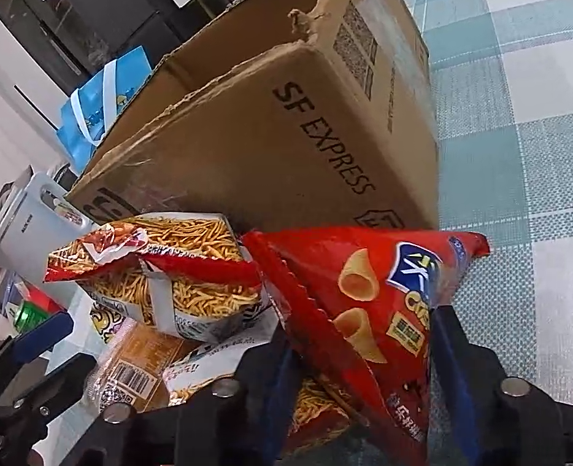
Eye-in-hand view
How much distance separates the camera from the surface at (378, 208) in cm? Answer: 14.1 centimetres.
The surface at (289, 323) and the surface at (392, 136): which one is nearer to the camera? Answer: The surface at (289, 323).
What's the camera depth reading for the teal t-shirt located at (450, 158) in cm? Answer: This image doesn't seem to have a teal t-shirt in it.
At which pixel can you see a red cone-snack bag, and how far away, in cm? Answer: (375, 303), 9.4 centimetres
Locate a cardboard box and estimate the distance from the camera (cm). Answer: (290, 131), 11.8 centimetres
